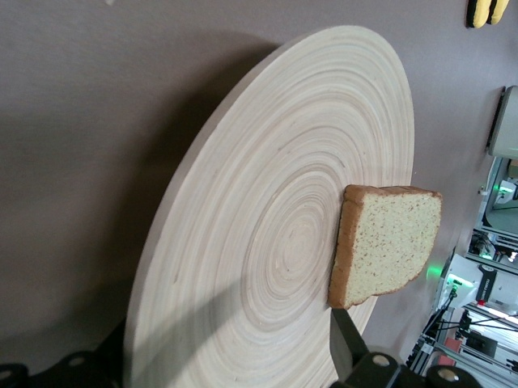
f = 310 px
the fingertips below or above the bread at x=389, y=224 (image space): Below.
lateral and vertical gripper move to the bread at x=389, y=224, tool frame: 127 millimetres to the right, 27 millimetres up.
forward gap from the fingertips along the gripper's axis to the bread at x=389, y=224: 124 millimetres.
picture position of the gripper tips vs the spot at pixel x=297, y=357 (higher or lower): Higher.
